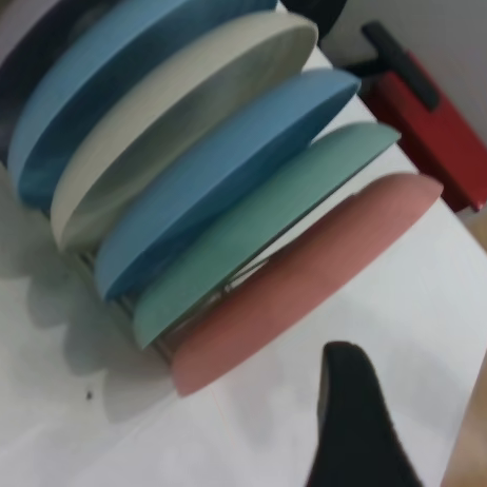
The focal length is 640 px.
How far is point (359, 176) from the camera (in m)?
0.634
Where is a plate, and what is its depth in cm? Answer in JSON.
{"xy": [110, 168], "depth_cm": 29.5}
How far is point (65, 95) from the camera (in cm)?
28.5
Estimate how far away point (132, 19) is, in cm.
26.9
